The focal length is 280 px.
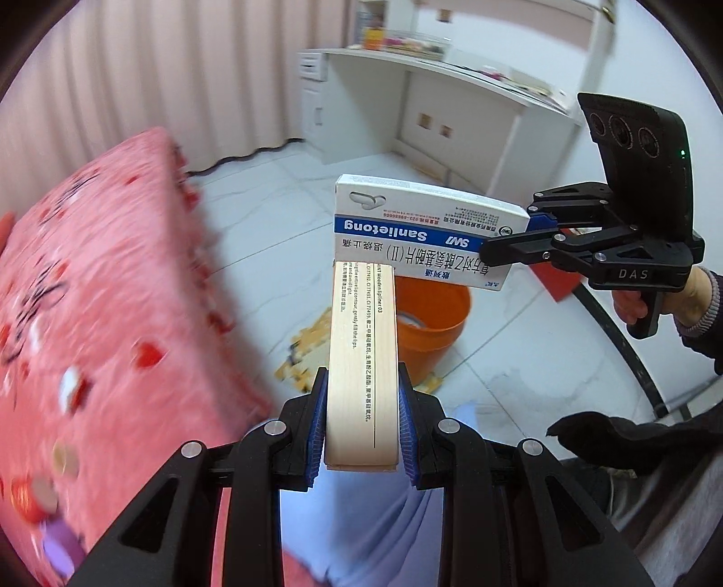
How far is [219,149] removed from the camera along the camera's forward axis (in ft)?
4.50

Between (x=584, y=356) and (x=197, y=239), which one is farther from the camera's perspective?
(x=584, y=356)

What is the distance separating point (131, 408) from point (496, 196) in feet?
3.19

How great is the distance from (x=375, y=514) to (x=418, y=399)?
14.8 cm

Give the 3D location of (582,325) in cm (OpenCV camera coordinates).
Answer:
(100.2, 6.5, 95.0)

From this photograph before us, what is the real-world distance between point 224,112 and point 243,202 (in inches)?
26.09

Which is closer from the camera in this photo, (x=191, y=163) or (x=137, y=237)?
(x=137, y=237)

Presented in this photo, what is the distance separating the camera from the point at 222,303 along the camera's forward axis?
0.89 meters

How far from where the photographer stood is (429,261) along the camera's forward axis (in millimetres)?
168

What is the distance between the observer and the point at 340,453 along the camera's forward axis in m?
0.08

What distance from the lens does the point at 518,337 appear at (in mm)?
900

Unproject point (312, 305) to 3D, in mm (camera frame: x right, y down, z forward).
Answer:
(-153, -17, 919)

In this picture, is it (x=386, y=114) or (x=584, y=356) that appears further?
(x=386, y=114)

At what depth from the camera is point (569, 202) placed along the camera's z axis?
0.451 feet

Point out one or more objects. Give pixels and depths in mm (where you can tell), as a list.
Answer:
- long beige cardboard box [364, 361]: 97 mm
- orange bucket [429, 330]
- white desk [429, 104]: 1259 mm
- puzzle mat [303, 357]: 740 mm

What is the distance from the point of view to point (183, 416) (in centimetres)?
23.8

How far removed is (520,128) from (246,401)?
0.91 metres

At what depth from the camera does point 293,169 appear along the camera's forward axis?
1453 millimetres
